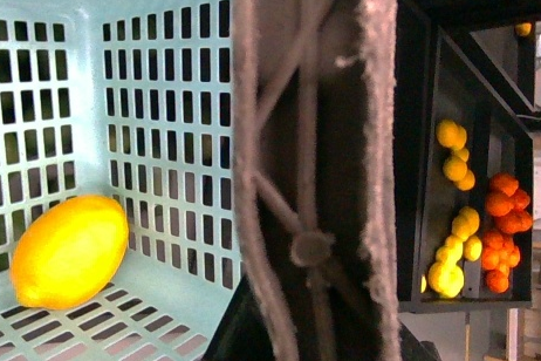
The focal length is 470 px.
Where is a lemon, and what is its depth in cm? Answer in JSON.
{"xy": [69, 252], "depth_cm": 30.0}
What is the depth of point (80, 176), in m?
0.346
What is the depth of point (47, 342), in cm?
28.0
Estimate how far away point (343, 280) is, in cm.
5.5
